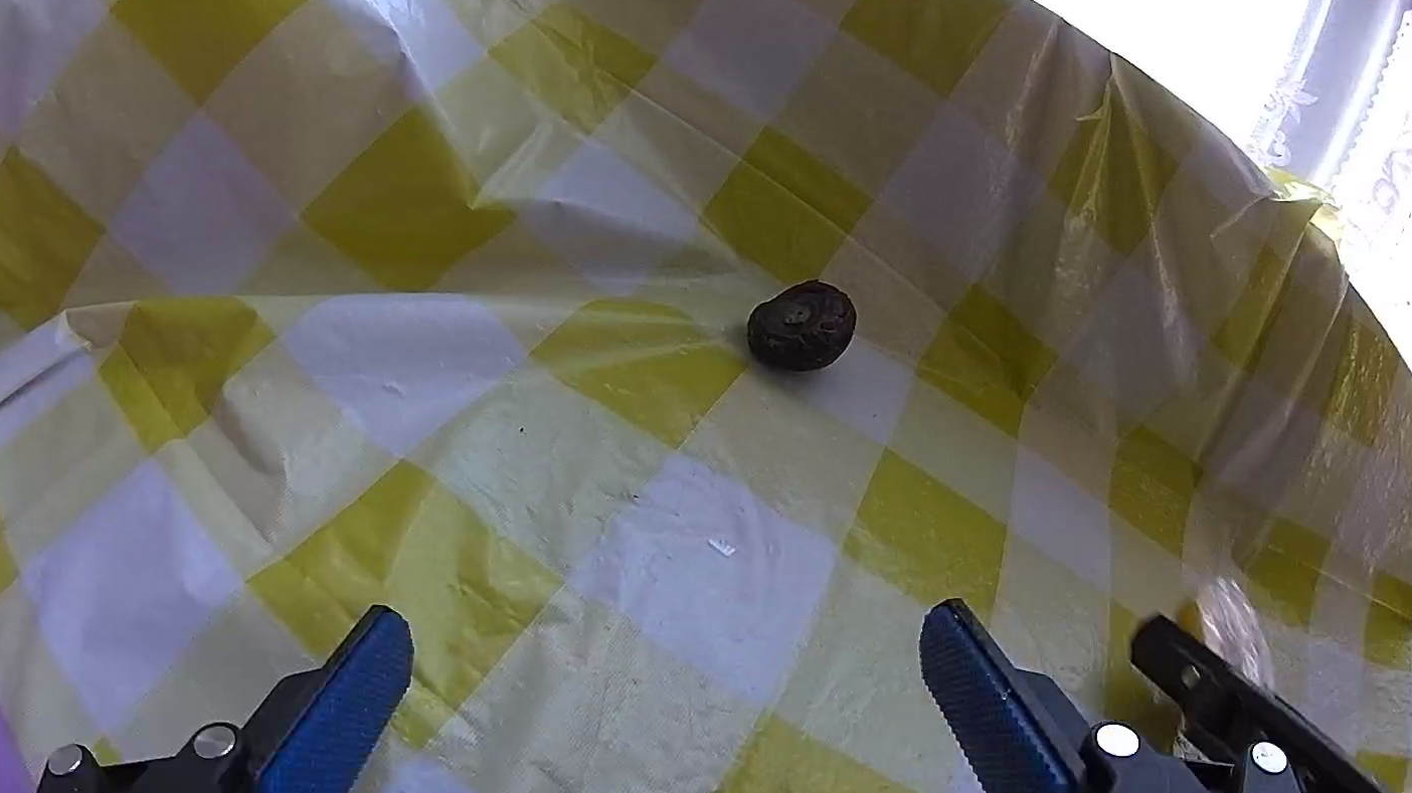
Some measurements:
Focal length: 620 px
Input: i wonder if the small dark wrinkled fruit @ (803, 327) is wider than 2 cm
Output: Yes.
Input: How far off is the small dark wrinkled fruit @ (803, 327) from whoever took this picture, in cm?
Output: 21.6 cm, roughly.
